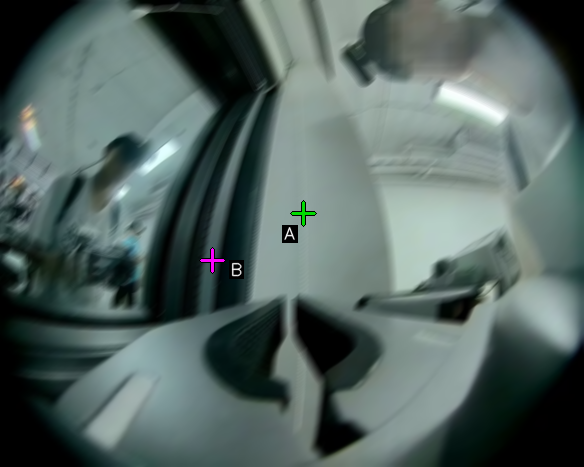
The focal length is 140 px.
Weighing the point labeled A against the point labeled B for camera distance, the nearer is the point labeled B.
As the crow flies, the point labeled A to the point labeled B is seventeen centimetres.
